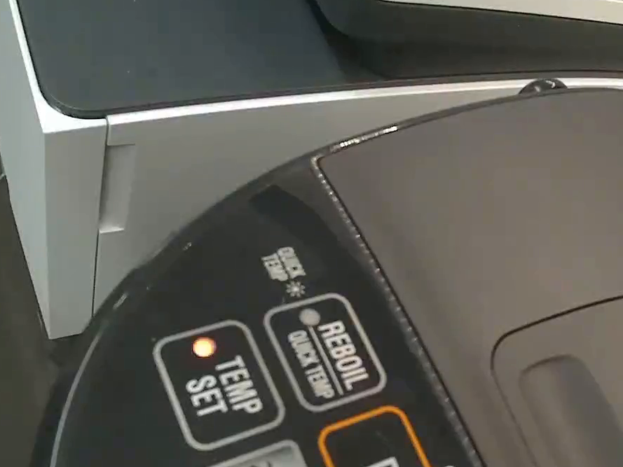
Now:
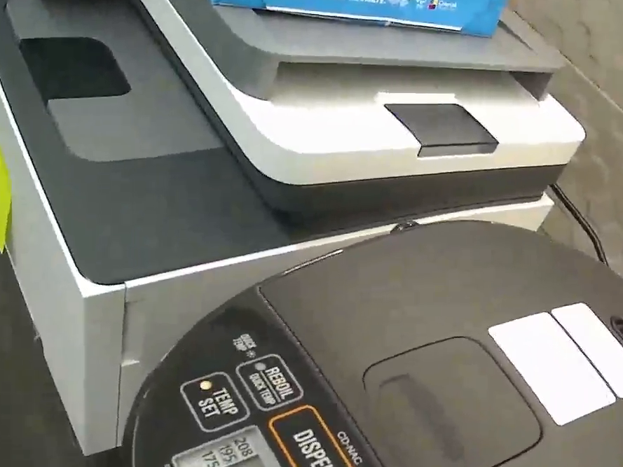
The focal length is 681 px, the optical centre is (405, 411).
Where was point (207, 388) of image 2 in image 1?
[206, 353]
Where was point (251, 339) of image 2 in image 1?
[296, 260]
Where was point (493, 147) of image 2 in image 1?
out of view
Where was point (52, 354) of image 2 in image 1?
[17, 201]
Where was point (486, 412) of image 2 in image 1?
out of view
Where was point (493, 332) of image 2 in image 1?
out of view
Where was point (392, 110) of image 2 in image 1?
out of view
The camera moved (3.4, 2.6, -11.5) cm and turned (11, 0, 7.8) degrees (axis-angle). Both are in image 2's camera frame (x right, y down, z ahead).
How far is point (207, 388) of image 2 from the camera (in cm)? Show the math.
In image 1: (206, 353)
Lens distortion: small
With the camera's turn undone = (206, 353) rotated by (-11, 0, -7.8) degrees = (208, 512)
Disparity in y = 512 - 388 = 124 px
Pixels from centre = 512 - 411 = 101 px
Depth = (focal length * move down - pixels from centre * move ahead) / disparity = (681 * 2.6 - 101 * (-11.5)) / 124 = (1770.6 - (-1161.5)) / 124 = 2932.1 / 124 = 23.6 cm
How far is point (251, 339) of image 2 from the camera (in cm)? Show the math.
In image 1: (296, 260)
Lens distortion: small
With the camera's turn undone = (296, 260) rotated by (-11, 0, -7.8) degrees = (288, 408)
Disparity in y = 408 - 339 = 69 px
Pixels from centre = 408 - 411 = -3 px
Depth = (focal length * move down - pixels from centre * move ahead) / disparity = (681 * 2.6 - (-3) * (-11.5)) / 69 = (1770.6 - 34.5) / 69 = 1736.1 / 69 = 25.2 cm
